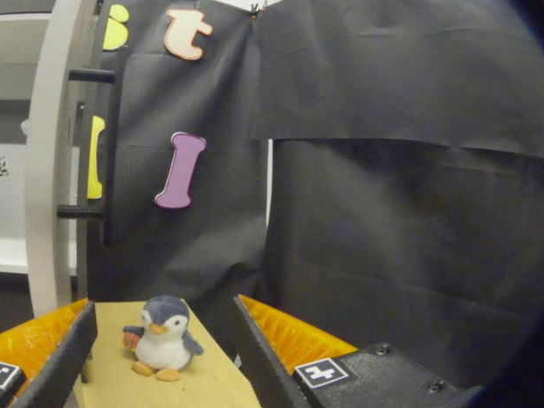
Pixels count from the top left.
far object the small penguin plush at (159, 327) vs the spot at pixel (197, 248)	spot at pixel (197, 248)
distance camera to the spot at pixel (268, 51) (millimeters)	956
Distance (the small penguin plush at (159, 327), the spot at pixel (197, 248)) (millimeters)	563
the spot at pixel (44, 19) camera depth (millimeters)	225
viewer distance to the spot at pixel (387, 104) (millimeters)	702
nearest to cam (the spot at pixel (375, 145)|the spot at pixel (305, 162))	spot at pixel (375, 145)
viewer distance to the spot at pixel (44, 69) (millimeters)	84
